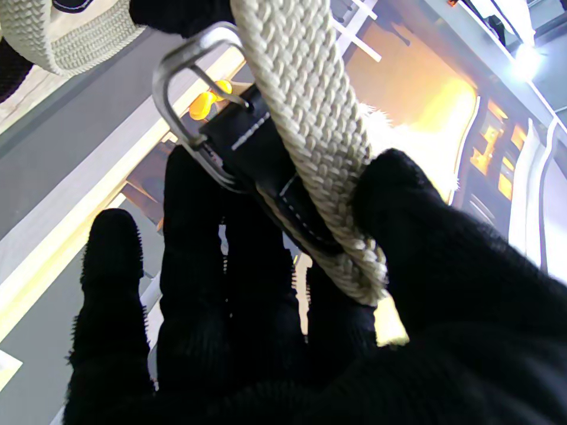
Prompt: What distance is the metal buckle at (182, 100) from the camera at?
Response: 18.2 inches.

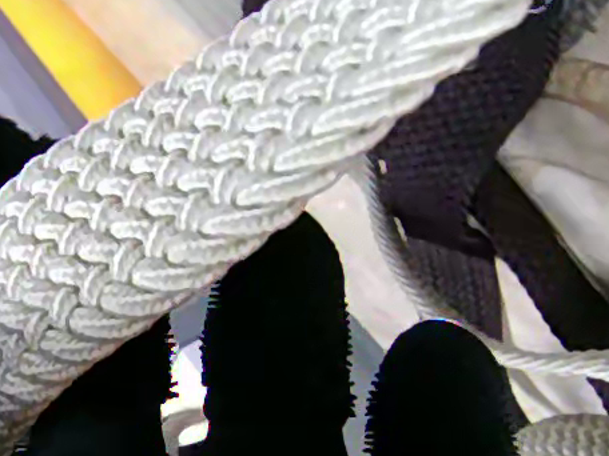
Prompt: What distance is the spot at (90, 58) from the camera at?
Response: 28.4 inches.

